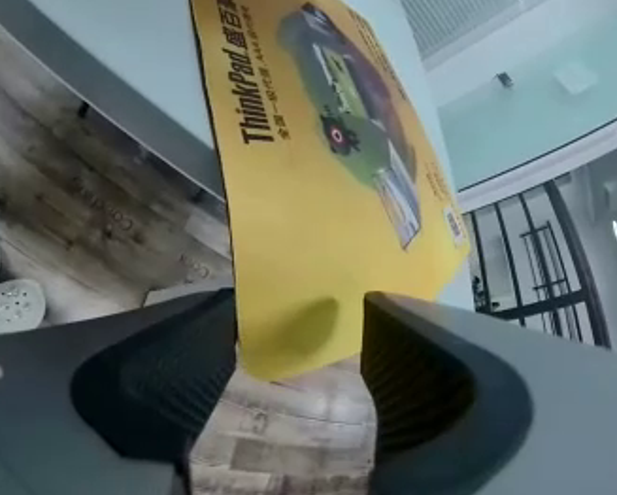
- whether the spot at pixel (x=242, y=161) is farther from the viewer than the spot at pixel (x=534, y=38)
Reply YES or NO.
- NO
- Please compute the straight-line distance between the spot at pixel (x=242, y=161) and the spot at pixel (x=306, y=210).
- 3.3cm
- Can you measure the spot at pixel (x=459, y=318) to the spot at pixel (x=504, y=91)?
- 231.4cm
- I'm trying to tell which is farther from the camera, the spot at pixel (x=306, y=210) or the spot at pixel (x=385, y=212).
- the spot at pixel (x=385, y=212)
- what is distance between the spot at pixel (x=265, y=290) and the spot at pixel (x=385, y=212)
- 8.9cm
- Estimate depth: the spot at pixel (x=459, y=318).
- 7.6cm
